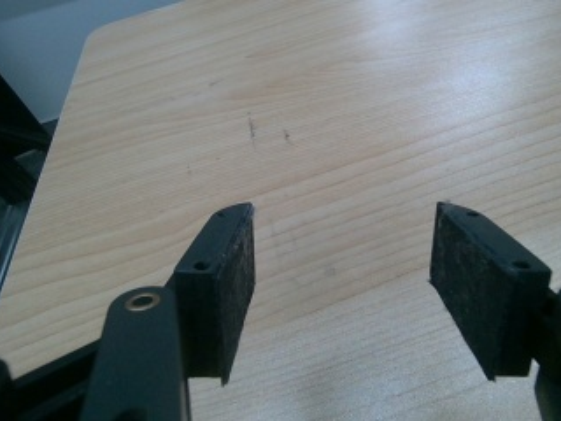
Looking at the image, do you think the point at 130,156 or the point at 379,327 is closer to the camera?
the point at 379,327

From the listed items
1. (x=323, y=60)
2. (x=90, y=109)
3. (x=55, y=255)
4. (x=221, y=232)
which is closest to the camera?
(x=221, y=232)

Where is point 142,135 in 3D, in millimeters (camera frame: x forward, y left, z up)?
(276, 97, 53)

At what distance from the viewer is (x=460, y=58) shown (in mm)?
250

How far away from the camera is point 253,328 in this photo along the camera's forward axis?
0.161 m

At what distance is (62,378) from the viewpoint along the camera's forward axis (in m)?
0.065

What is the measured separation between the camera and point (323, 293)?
16.3cm

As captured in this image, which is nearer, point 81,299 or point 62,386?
point 62,386

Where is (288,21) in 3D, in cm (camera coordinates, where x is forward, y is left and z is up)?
(34.4, -0.8, 17.1)

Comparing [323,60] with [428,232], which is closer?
[428,232]

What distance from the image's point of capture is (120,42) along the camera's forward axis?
40.0 centimetres

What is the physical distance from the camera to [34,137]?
1217mm

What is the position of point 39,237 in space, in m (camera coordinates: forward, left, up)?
(0.232, 0.141, -0.016)

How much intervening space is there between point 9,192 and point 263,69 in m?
1.334

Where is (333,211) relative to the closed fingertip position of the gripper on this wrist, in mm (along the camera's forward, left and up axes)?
(78, -10, 7)

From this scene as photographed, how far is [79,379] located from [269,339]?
0.097 metres

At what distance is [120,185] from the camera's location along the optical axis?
0.806 ft

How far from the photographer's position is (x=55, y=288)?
203 mm

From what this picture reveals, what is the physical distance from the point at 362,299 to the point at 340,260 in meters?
0.021

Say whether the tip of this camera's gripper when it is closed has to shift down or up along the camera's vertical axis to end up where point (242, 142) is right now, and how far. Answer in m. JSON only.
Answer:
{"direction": "up", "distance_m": 0.050}

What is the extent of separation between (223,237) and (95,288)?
0.460 ft

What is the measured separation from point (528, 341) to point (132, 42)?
1.395ft

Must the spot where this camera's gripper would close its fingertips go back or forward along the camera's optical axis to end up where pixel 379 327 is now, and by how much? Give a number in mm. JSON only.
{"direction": "forward", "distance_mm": 35}

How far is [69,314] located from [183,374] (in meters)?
0.163

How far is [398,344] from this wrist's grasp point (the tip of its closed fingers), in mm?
59

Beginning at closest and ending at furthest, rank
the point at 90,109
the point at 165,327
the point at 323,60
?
the point at 165,327, the point at 323,60, the point at 90,109

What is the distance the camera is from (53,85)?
1.359 m
